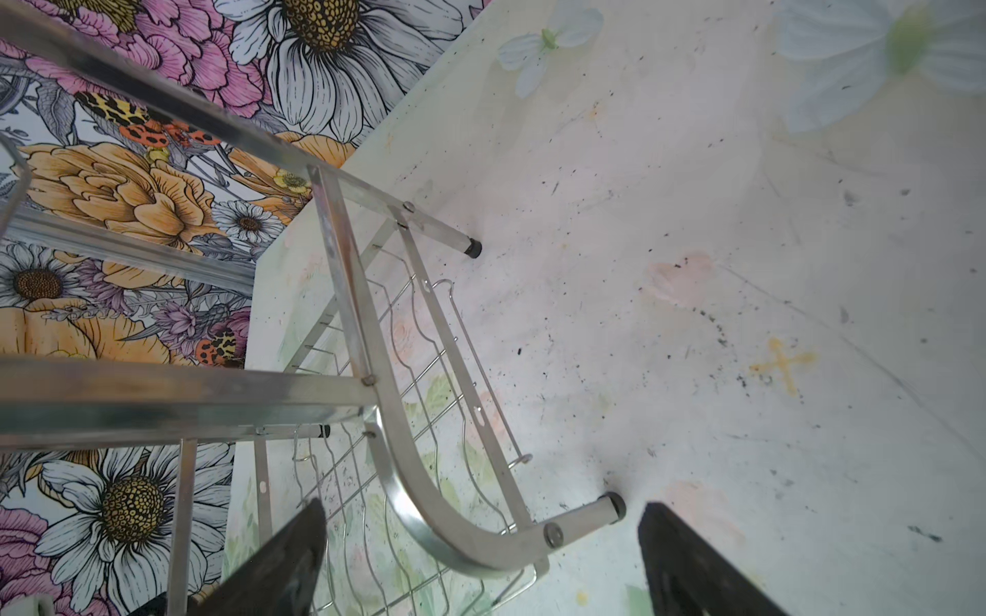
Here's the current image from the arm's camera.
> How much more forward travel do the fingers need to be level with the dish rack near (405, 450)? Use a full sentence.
Only counting the approach direction, the dish rack near (405, 450) is forward of the fingertip plane by 0.035 m.
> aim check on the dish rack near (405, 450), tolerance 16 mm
no
